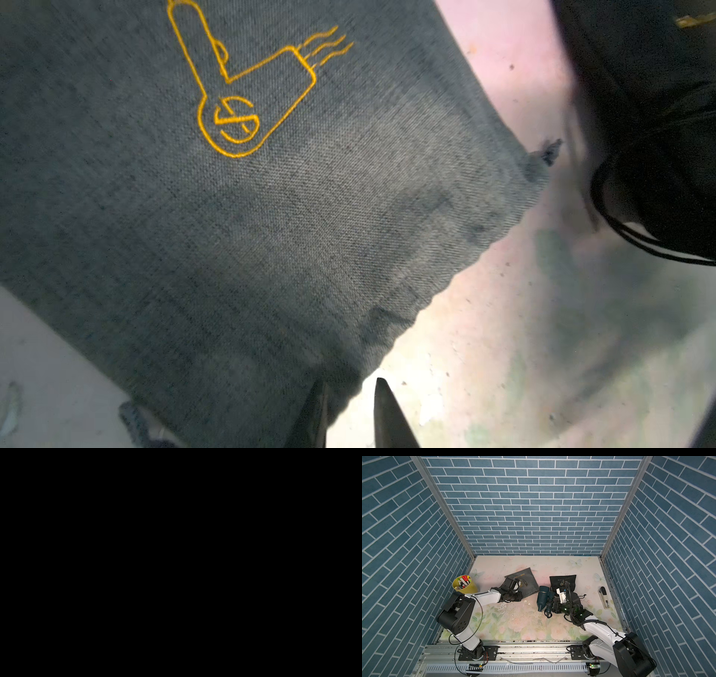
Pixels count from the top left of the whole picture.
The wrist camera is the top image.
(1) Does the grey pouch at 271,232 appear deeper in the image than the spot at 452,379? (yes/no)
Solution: no
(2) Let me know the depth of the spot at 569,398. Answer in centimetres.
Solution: approx. 17.4 centimetres
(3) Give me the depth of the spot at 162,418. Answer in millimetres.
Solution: approx. 93 millimetres
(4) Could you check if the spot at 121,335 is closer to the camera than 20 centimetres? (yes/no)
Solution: yes
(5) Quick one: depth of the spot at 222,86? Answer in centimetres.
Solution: approx. 9.8 centimetres
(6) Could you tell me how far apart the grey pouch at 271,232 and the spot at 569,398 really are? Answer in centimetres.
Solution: approx. 22.6 centimetres
